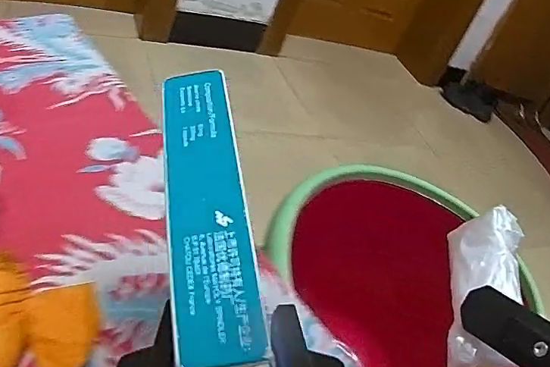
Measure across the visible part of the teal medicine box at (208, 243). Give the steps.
Actual size ≈ 1.9 cm
Edge pixels: (168, 247), (252, 239)
Apparent size = √((252 − 168)² + (247 − 239)²) = 84 px
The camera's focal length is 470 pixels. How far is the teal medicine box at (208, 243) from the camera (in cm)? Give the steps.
Depth = focal length × actual size ÷ apparent size = 470 × 1.9 ÷ 84 = 10.6 cm
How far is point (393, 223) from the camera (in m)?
0.434
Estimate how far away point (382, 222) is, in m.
0.434
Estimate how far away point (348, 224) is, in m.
0.430
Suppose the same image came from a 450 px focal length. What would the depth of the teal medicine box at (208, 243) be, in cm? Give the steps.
Depth = focal length × actual size ÷ apparent size = 450 × 1.9 ÷ 84 = 10.2 cm
